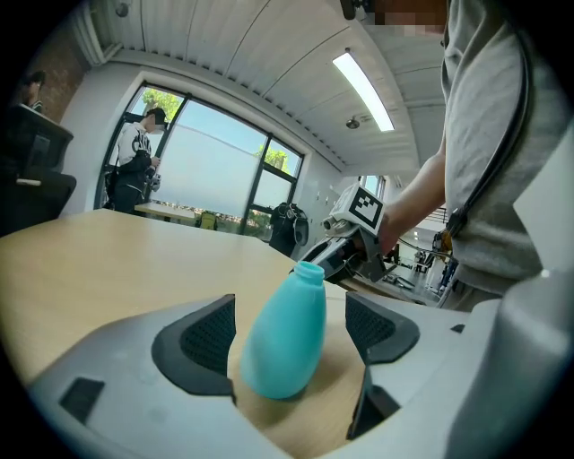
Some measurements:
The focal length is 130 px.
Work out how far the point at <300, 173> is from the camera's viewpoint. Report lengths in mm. Depth: 3020 millimeters.
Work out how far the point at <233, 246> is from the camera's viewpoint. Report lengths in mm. Depth: 628 millimeters.
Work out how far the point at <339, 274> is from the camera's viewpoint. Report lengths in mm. Depth: 242 millimeters.
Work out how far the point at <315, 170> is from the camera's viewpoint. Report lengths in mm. Depth: 3006 millimeters.
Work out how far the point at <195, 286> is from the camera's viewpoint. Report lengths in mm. Depth: 260 millimeters.
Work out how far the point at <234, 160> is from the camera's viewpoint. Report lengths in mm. Depth: 2241 millimeters.
